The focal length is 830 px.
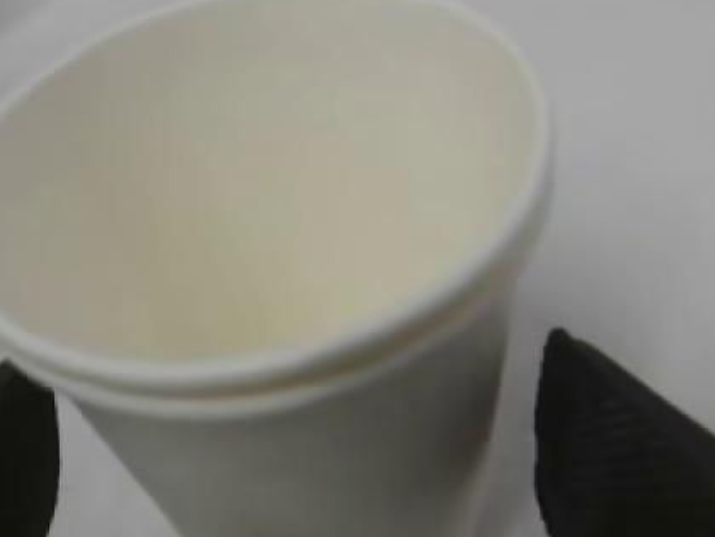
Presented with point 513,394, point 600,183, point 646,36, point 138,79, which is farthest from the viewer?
point 646,36

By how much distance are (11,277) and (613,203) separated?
0.151 m

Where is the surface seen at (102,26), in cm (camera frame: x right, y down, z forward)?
(-9.7, -9.2, 31.0)

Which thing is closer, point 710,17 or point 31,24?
point 710,17

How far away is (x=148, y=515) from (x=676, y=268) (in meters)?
0.125

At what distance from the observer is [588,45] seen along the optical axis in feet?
0.846

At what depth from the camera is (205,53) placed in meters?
0.135

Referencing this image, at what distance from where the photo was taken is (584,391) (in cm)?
10.8

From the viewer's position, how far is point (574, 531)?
11.0 centimetres

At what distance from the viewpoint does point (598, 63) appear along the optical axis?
0.821 ft

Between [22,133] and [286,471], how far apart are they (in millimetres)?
59

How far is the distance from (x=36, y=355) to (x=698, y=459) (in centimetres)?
6.9

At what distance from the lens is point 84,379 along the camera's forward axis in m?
0.088

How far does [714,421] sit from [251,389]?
0.373ft

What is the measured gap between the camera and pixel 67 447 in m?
0.179

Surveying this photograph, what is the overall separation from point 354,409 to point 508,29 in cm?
20.6

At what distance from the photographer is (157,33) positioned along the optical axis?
130 mm

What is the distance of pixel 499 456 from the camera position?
0.165 meters

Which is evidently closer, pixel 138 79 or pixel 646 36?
pixel 138 79

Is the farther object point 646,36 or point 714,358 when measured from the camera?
point 646,36

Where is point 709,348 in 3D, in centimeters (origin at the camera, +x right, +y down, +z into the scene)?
(7.1, 1.6, 17.7)

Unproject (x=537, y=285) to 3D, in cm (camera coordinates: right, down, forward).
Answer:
(4.1, 0.4, 19.4)

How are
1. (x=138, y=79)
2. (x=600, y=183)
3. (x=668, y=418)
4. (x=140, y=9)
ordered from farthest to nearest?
(x=140, y=9)
(x=600, y=183)
(x=138, y=79)
(x=668, y=418)
